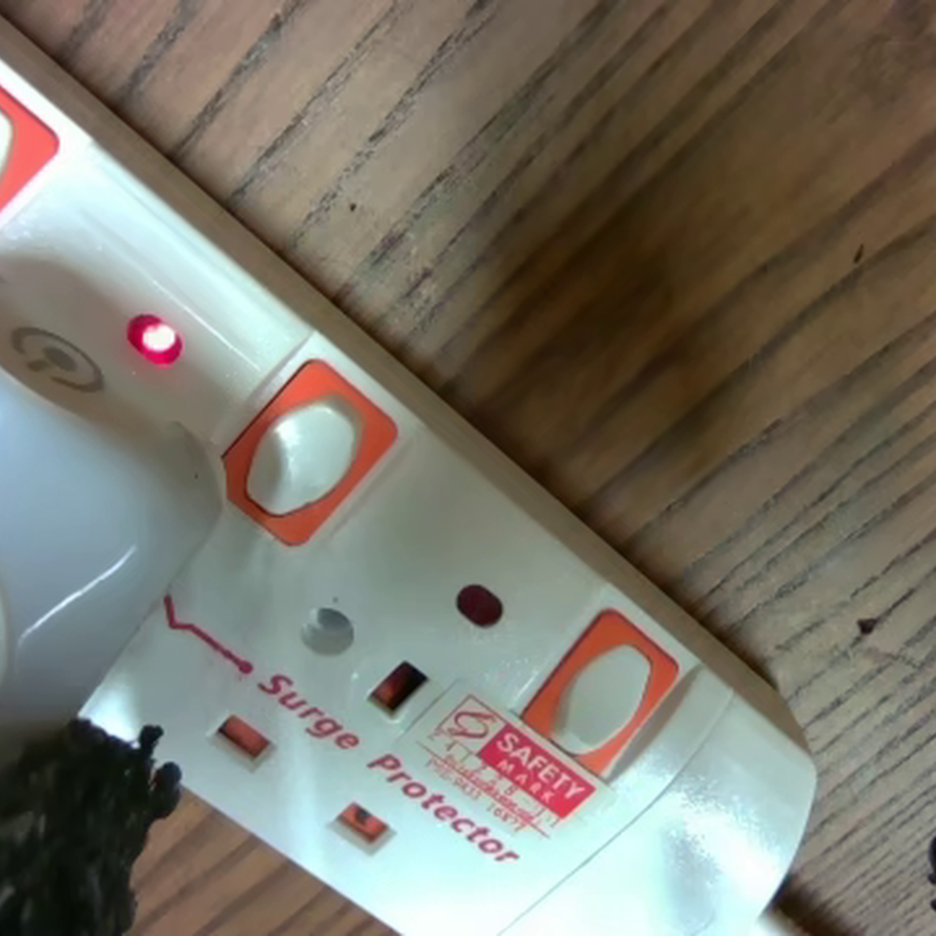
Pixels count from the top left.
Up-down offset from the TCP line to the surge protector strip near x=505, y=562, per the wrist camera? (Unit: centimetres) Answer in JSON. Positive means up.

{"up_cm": 1.0}

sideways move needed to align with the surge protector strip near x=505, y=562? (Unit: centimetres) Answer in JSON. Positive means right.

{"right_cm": -0.6}

